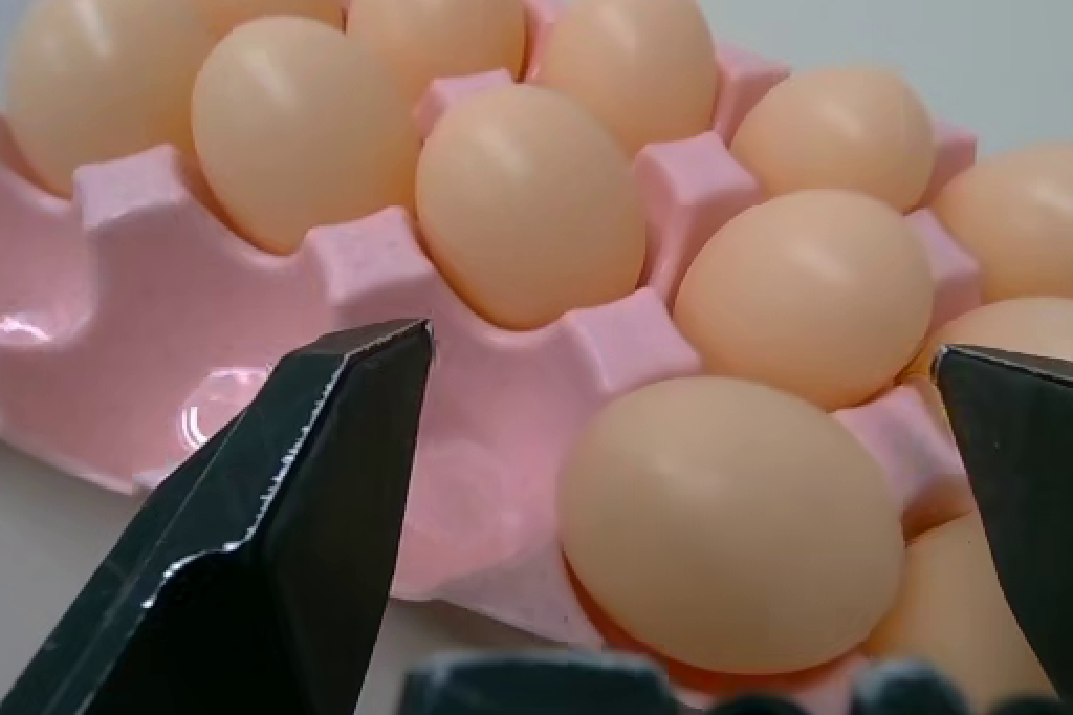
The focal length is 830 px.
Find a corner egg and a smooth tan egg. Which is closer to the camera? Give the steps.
Corner egg: pixel (112, 45), depth ~ 15.0 cm
Smooth tan egg: pixel (730, 525), depth ~ 10.3 cm
Compare the depths: 10.3 < 15.0
Closer: smooth tan egg
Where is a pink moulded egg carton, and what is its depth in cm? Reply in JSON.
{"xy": [124, 321], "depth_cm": 14.1}
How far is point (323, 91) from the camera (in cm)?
14.3
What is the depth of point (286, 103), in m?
0.142
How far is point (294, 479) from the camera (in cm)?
6.1
